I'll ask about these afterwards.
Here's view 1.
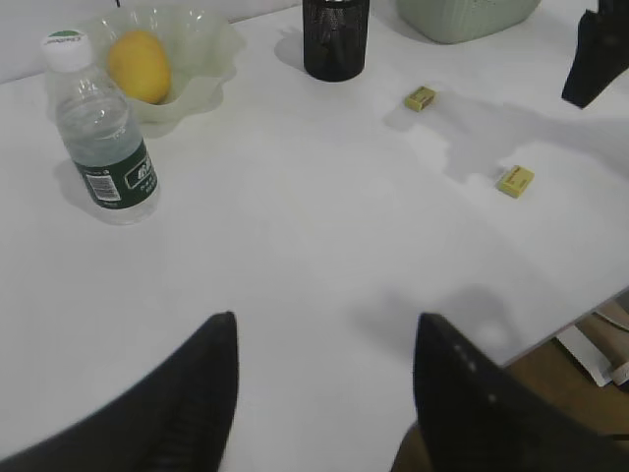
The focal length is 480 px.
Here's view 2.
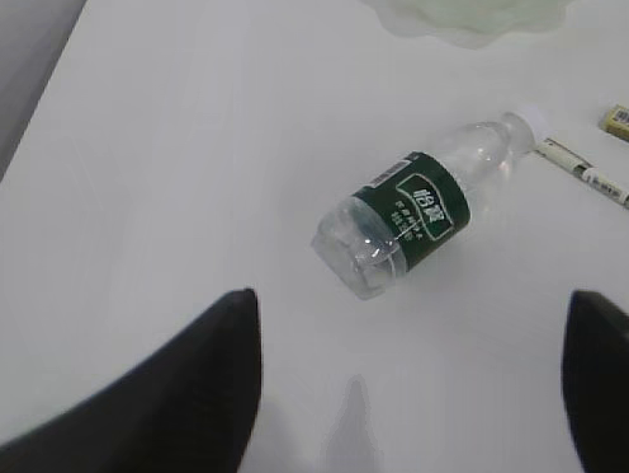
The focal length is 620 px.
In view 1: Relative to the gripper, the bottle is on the left.
